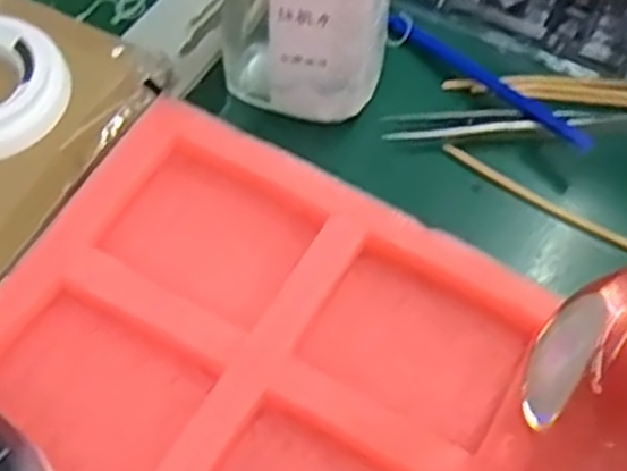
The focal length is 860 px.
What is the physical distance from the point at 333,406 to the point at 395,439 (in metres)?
0.021

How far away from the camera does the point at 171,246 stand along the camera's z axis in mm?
291

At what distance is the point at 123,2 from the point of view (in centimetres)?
39.2

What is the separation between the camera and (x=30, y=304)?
273 millimetres

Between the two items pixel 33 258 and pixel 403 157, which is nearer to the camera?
pixel 33 258

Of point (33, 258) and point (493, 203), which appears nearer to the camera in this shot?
point (33, 258)

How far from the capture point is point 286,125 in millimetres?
362

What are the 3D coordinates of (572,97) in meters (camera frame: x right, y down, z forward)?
(0.109, -0.058, 0.379)

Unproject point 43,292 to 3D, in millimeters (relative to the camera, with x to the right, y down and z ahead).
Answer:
(-88, 19, 277)

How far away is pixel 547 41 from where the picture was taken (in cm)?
38.6

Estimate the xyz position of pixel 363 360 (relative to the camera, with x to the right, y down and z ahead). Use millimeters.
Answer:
(16, 40, 277)

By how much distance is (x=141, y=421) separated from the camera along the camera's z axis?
0.849 feet

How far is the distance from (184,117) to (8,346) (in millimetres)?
105

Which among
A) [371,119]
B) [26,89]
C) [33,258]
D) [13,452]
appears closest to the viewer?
[13,452]

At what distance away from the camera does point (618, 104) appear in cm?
37.8

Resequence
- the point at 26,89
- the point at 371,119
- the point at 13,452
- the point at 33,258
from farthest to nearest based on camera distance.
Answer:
the point at 371,119
the point at 26,89
the point at 33,258
the point at 13,452

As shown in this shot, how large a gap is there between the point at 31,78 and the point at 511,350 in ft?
0.664

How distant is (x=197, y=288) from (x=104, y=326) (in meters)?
0.033

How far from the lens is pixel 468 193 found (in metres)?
0.351

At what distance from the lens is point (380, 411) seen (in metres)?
0.264

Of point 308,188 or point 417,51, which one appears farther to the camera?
point 417,51

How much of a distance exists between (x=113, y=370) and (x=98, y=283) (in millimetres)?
30

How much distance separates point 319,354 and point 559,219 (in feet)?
0.403
